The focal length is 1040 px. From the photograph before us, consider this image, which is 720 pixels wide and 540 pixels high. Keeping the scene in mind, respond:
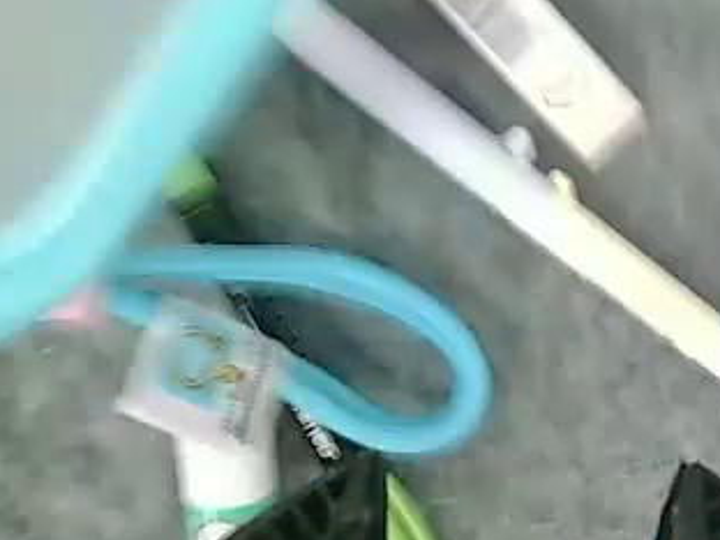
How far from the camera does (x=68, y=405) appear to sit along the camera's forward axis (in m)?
0.250

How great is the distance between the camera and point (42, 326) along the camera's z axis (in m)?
0.248

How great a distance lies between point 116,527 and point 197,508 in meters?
0.031

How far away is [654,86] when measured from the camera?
22.9 cm

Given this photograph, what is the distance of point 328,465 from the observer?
9.65 inches

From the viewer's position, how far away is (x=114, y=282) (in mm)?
224

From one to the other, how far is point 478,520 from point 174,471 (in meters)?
0.073

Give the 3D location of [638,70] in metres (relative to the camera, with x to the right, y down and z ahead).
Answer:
(0.062, -0.044, 0.228)

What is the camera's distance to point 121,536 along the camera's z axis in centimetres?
25.4

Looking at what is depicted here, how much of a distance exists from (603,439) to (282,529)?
0.460 ft

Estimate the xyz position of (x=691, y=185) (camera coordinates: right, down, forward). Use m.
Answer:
(0.075, -0.019, 0.231)

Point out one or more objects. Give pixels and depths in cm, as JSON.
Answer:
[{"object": "small white block-shaped eraser", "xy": [515, 26], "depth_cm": 22.5}, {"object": "slim white pen", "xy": [529, 204], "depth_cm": 22.9}]

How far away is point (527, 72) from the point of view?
22.6 centimetres

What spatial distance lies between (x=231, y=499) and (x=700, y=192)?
0.411ft

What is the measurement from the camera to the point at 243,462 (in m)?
0.229
